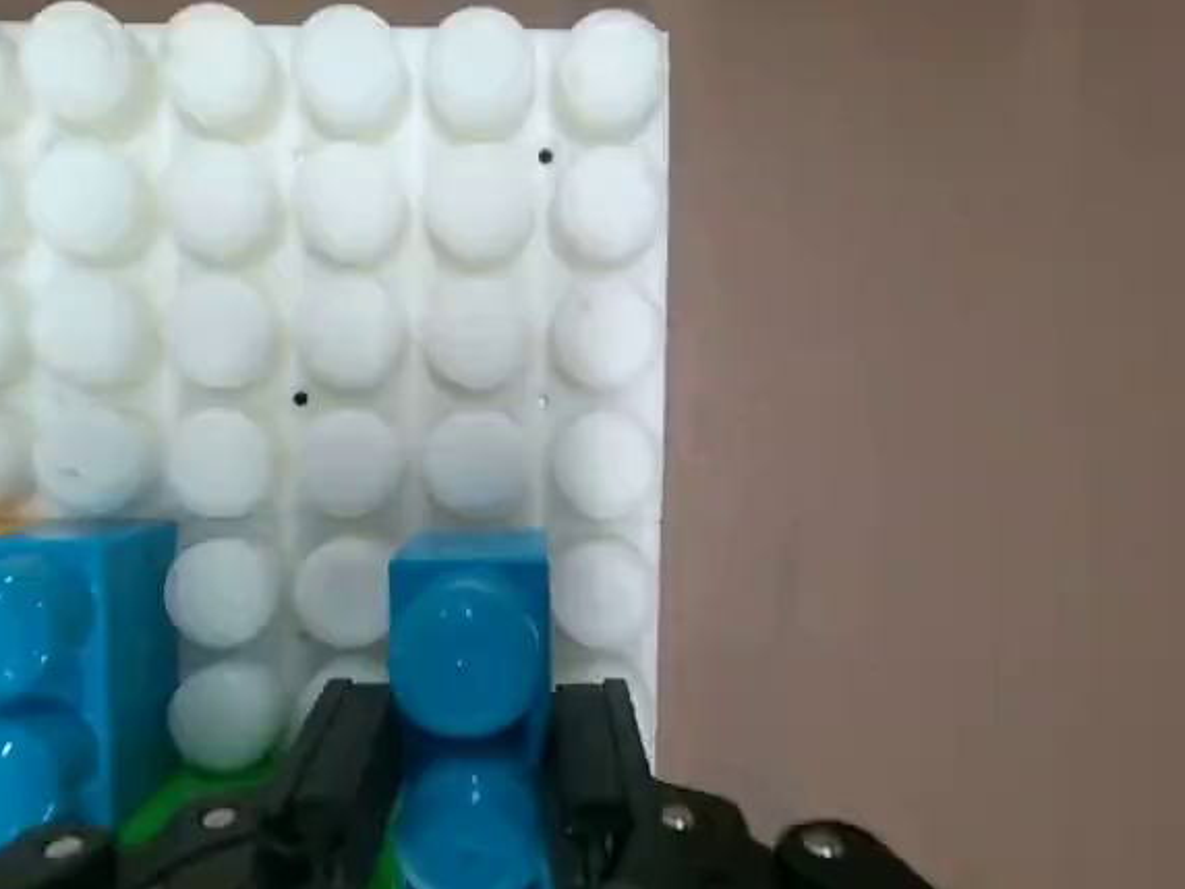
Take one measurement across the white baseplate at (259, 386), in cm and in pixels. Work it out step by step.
Real size ~ 17.8 cm
Edges: (254, 757), (264, 28)
Size in pixels = sqrt((264 - 254)**2 + (757 - 28)**2) = 729 px
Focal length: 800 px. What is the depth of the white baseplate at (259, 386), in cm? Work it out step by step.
Distance from the camera = focal length * real size / size in pixels = 800 * 17.8 / 729 = 19.5 cm
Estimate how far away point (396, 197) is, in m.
0.19
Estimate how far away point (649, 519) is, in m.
0.21
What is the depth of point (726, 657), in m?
0.24
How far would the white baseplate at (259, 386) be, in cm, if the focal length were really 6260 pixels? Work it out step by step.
Distance from the camera = focal length * real size / size in pixels = 6260 * 17.8 / 729 = 152.9 cm
